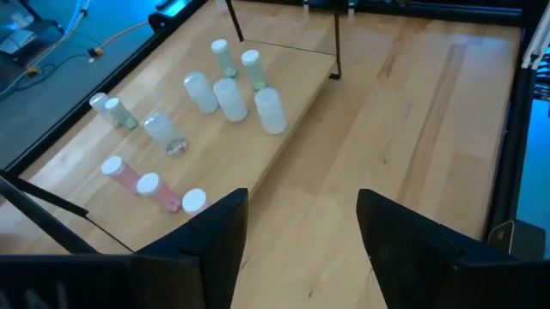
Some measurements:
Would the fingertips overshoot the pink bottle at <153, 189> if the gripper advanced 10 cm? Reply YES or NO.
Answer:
NO
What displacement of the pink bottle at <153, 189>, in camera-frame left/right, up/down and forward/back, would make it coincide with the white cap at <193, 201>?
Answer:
right: 5.0 cm / down: 1.0 cm / back: 1.9 cm
